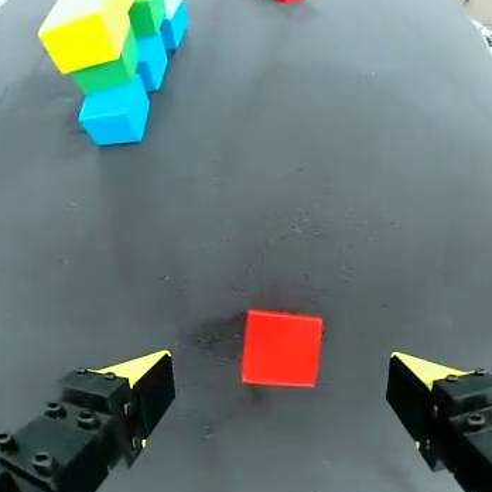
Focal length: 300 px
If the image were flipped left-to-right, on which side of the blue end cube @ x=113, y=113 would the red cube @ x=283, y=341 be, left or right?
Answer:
left
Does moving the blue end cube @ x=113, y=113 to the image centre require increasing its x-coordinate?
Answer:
yes
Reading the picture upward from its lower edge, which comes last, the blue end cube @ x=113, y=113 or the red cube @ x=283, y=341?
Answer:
the blue end cube
